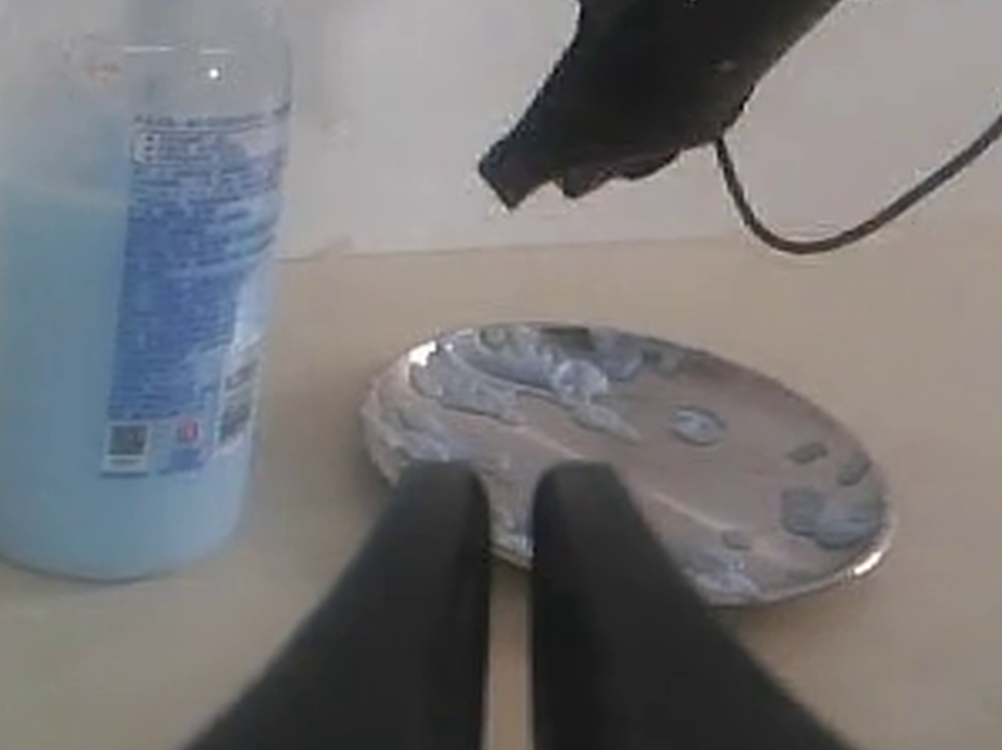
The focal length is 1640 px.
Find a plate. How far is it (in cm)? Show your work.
Location: (775, 446)
Opposite edges: (362, 404), (894, 512)
Apparent size = sqrt((894 - 362)^2 + (512 - 404)^2) = 543 px
Real size ≈ 20.3 cm
Depth = focal length * real size / apparent size = 1640 * 20.3 / 543 = 61.3 cm
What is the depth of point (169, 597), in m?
0.526
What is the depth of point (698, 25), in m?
0.530
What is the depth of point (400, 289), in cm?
79.4
